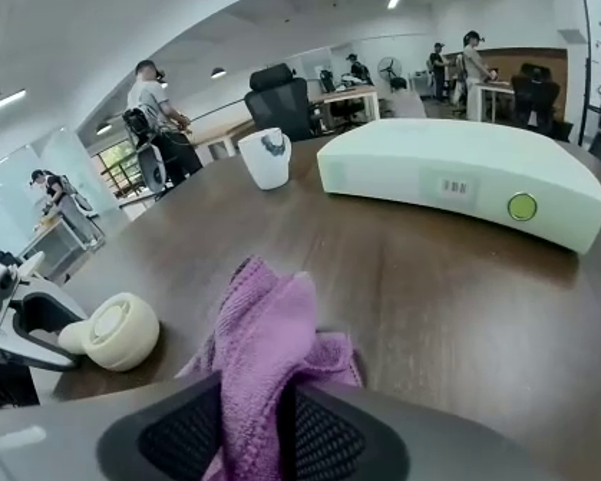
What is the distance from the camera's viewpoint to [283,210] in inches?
12.28

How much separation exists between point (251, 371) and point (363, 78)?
17.948 feet

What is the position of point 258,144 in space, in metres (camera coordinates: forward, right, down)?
(0.333, -0.062, -0.155)

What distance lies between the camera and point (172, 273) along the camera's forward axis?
0.24m

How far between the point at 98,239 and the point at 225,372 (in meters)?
4.39

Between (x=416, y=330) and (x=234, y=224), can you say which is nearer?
(x=416, y=330)

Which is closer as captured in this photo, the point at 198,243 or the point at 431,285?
the point at 431,285

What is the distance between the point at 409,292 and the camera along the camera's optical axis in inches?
6.35

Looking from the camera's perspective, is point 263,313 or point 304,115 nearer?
point 263,313

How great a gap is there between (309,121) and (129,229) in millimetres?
1664

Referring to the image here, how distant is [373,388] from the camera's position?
0.363 feet

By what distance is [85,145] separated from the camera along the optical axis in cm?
330.7

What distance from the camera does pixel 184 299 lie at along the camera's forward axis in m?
0.20

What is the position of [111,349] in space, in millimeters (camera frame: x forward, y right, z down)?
(117, -148, 84)

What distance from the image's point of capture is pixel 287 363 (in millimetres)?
78

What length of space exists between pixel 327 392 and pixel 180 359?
13.7 centimetres

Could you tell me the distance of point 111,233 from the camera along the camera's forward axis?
295.3 centimetres
